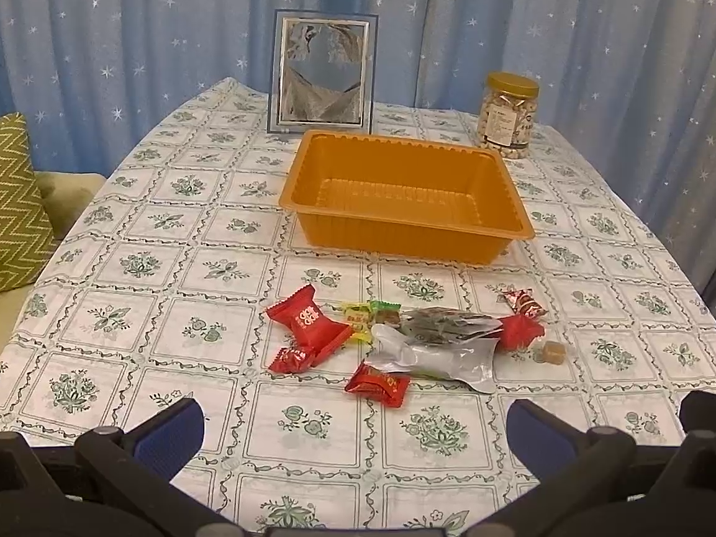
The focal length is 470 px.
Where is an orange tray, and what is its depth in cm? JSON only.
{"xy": [417, 198], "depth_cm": 62.6}
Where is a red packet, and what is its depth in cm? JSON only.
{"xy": [379, 386], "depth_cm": 36.1}
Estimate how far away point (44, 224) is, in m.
0.906
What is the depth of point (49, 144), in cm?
105.2
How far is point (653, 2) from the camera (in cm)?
80.1
